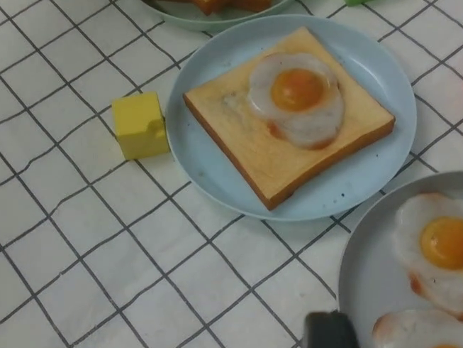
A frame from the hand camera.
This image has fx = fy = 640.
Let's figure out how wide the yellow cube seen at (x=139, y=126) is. 1.5 inches
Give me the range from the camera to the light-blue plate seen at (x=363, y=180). 18.5 inches
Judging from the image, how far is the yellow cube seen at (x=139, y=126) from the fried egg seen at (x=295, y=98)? 4.6 inches
